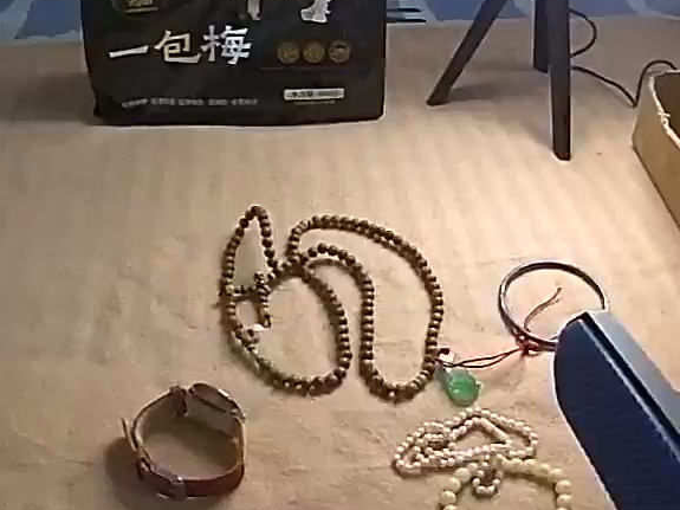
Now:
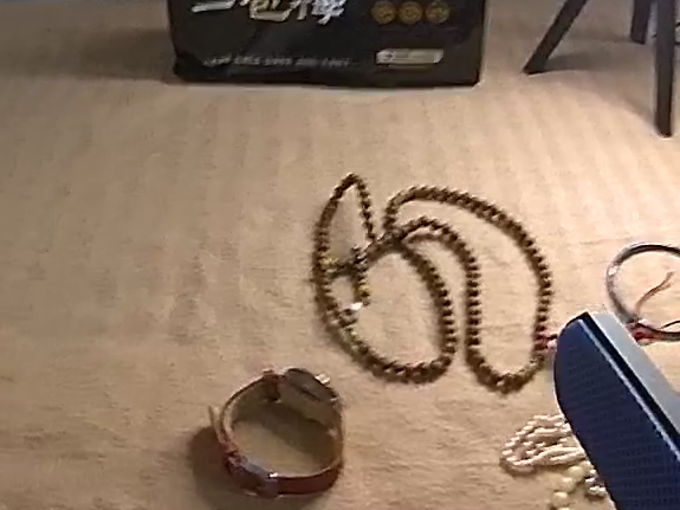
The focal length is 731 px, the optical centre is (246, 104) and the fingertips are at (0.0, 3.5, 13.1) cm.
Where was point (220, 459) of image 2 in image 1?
[134, 466]
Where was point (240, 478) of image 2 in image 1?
[152, 482]
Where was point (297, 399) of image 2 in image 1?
[202, 411]
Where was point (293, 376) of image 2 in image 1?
[198, 391]
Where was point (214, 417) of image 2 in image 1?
[128, 428]
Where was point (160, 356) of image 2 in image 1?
[81, 376]
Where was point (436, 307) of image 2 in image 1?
[333, 326]
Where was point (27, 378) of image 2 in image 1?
out of view
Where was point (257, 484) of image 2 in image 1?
[167, 487]
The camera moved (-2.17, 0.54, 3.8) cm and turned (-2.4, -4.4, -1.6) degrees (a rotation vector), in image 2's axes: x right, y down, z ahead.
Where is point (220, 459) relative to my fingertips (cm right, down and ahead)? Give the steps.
In image 1: (134, 466)
Lens distortion: too large to triangulate
Depth by eye ~ 29.8 cm
Right of the camera ~ -1.2 cm
Down from the camera ~ 15.8 cm
Offset = (right, down, depth) - fingertips = (-1.2, 15.8, 29.8) - (0.0, 3.5, 13.1) = (-1.2, 12.3, 16.7) cm
Between the fingers? no
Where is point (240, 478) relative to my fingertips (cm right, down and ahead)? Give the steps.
In image 1: (152, 482)
Lens distortion: too large to triangulate
Depth by eye ~ 28.3 cm
Right of the camera ~ -0.3 cm
Down from the camera ~ 16.0 cm
Offset = (right, down, depth) - fingertips = (-0.3, 16.0, 28.3) - (0.0, 3.5, 13.1) = (-0.3, 12.5, 15.2) cm
Between the fingers? no
